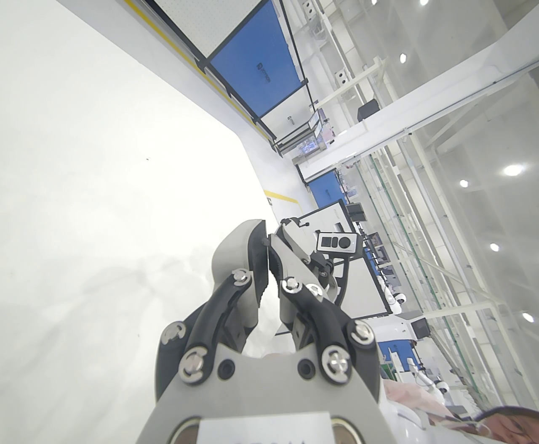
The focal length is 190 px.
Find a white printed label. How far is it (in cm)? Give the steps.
Position in the image: (294, 427)
Edges: (199, 428), (331, 428)
Span in pixels = 331 − 199 = 132 px
Real span ≈ 3.3 cm
Distance from the camera = focal length × real span / span in pixels = 190 × 3.3 / 132 = 4.8 cm
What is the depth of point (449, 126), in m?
2.808
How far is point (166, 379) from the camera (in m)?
0.061
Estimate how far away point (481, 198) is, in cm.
286.8
